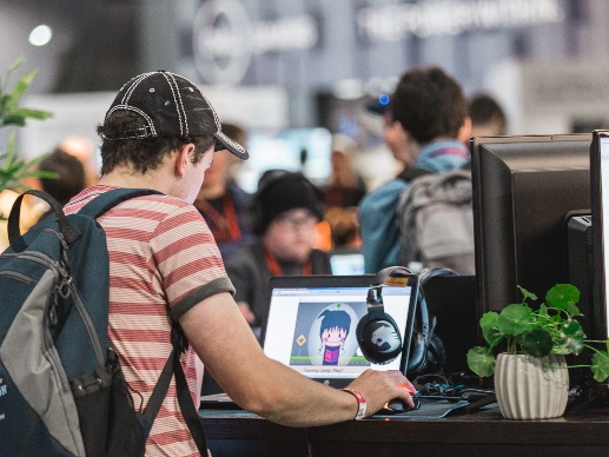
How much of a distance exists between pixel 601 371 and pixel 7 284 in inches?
40.0

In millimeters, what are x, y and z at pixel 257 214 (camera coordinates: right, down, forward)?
(-165, -48, 7937)

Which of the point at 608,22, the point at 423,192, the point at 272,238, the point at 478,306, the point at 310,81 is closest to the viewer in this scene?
the point at 478,306

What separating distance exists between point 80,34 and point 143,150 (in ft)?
79.4

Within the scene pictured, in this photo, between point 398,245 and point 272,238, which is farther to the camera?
point 272,238

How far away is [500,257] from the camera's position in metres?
4.32

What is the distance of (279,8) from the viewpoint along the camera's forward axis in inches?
988

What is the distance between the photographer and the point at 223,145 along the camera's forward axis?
13.5ft

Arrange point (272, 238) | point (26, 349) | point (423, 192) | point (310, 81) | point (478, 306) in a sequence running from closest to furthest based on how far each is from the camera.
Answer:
point (26, 349)
point (478, 306)
point (423, 192)
point (272, 238)
point (310, 81)

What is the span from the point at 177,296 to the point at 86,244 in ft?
0.54

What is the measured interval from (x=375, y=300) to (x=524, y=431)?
2.16ft

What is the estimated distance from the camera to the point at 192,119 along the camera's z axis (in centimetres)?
389

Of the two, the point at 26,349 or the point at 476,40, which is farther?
the point at 476,40

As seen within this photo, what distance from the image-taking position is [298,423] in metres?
3.81

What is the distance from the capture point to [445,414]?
4007mm

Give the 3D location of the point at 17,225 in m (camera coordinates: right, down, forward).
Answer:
(-0.50, -0.01, 3.93)

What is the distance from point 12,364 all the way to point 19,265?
205 mm

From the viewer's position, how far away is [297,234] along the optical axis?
7.87 m

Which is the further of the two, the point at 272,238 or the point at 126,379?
the point at 272,238

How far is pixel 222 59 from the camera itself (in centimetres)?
2573

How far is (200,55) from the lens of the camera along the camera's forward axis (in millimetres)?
25985

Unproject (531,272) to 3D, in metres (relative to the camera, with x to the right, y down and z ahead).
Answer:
(0.44, 0.08, 4.34)

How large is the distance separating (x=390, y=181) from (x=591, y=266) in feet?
8.28
